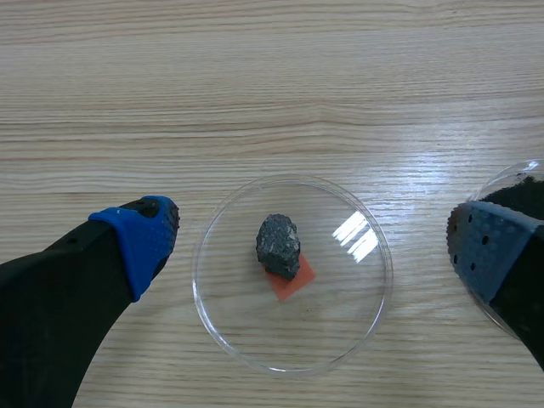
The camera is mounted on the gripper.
3D dist the orange-red tape square at pixel (299, 279) to the light wooden table at pixel (256, 69) - 13.5cm.
the orange-red tape square at pixel (299, 279)/the surface at (240, 114) farther from lens - The surface at (240, 114).
lens-to-small dark grey rock at pixel (280, 245) distance - 15.1cm.
further back: the light wooden table at pixel (256, 69) or the surface at (104, 370) - The light wooden table at pixel (256, 69).
distance camera to the surface at (473, 41) - 21.5cm.
camera depth of the surface at (441, 172) - 18.4cm.
foreground pick, the surface at (144, 235) vs the surface at (42, 155) - The surface at (144, 235).
viewer distance to the surface at (162, 65) - 21.7cm.
